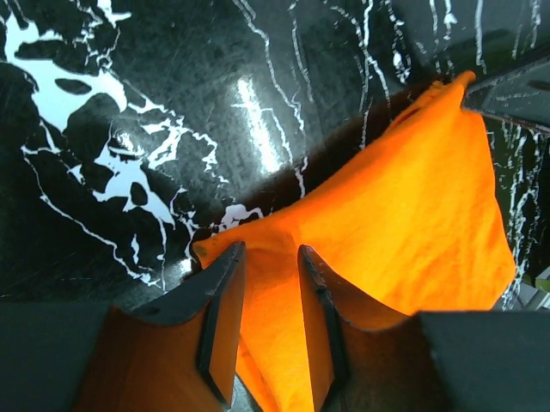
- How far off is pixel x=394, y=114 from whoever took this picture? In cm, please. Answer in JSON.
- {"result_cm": 20.7}
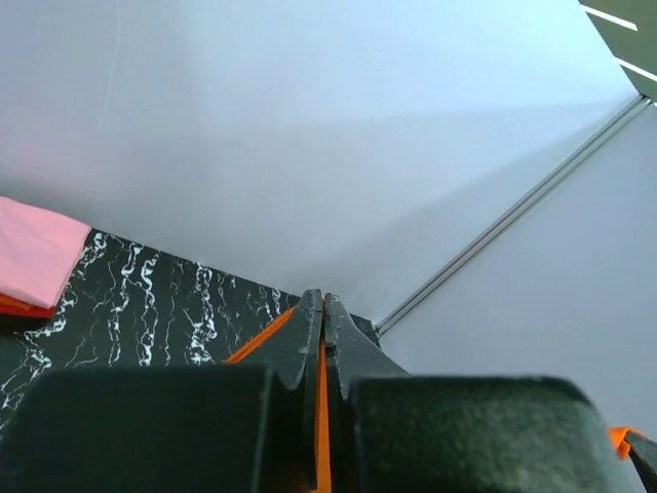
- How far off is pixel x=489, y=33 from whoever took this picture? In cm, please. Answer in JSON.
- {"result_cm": 74.6}
